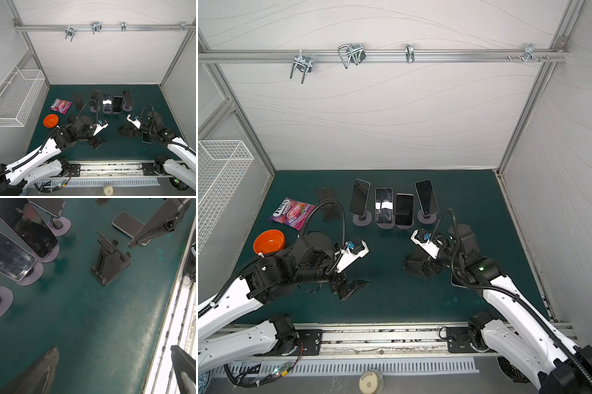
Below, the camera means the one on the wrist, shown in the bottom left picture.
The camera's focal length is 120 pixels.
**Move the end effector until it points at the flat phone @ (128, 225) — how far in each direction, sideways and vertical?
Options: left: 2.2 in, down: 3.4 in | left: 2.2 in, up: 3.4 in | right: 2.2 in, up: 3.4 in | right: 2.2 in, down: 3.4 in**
right: 2.2 in, up: 3.4 in

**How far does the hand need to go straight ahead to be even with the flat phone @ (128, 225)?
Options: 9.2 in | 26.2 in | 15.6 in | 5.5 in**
15.6 in

